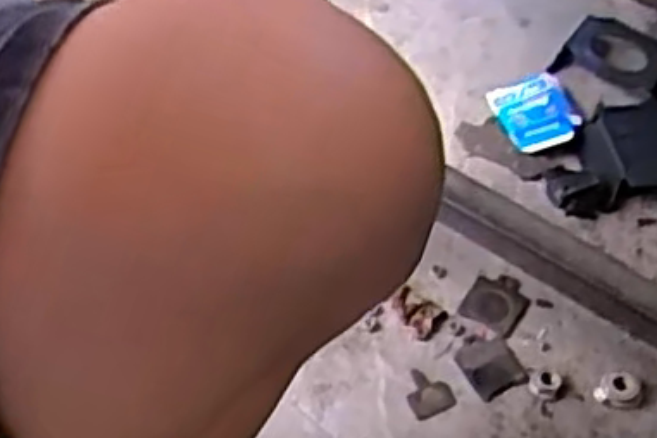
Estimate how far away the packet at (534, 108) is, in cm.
84.5
